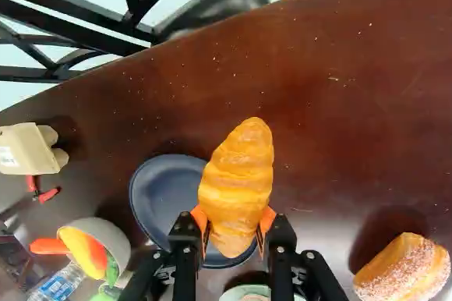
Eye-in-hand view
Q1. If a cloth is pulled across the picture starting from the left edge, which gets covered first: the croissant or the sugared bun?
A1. the croissant

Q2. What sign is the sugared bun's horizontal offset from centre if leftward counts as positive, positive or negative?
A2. negative

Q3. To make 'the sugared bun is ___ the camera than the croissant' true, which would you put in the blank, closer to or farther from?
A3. farther from

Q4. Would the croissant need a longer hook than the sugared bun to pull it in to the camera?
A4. no

